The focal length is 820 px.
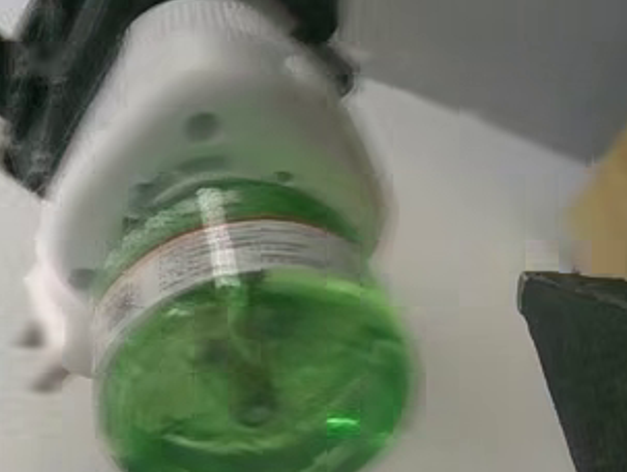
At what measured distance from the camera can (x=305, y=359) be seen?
116 millimetres

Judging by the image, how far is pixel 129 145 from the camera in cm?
13.5

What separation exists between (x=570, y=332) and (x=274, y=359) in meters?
0.04

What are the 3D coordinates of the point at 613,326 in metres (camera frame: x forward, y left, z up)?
(0.089, -0.030, -0.009)

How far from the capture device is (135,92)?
0.449 ft

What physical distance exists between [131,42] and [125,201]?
3.7 cm

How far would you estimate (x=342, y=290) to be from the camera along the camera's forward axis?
0.11 meters

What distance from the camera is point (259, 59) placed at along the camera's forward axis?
0.14 m

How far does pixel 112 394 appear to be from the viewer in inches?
4.41

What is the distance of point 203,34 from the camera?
14.4cm

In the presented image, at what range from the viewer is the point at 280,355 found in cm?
11.6

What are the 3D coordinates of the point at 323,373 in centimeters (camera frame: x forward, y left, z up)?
(11.8, -0.1, -2.0)

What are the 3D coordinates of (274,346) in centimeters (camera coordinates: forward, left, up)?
(11.5, 0.6, -1.6)

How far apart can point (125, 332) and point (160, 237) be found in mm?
18

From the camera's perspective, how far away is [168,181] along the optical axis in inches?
5.45
